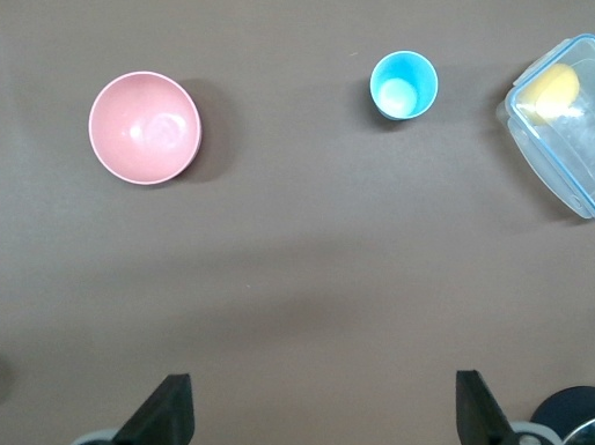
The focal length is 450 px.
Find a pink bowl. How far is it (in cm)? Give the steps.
Position in the image: (142, 123)
Opposite edges: (104, 88), (184, 168)
Span in pixels = sqrt((184 - 104)**2 + (168 - 88)**2) = 113 px
True span ~ 13.1 cm
Distance = focal length * true span / span in pixels = 450 * 13.1 / 113 = 52.2 cm
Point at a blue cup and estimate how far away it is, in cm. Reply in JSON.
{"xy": [403, 79], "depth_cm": 57.9}
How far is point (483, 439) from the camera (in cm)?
11.6
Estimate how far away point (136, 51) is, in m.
0.583
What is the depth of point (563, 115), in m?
0.538
